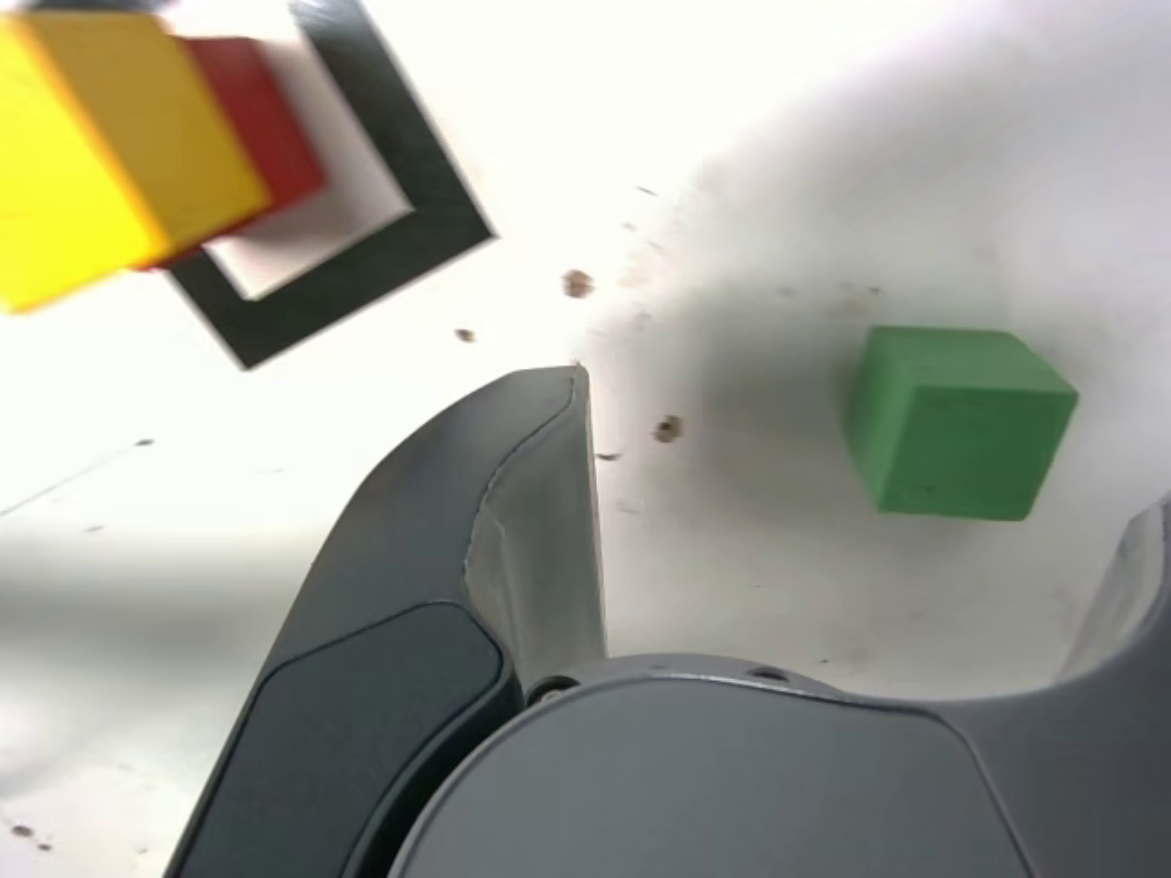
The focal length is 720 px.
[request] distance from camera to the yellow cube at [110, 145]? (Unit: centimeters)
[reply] 12.3 cm
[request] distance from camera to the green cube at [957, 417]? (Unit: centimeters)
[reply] 17.8 cm
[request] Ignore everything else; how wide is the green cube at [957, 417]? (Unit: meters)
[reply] 0.059 m
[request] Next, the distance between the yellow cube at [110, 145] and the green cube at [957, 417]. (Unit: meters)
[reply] 0.190 m
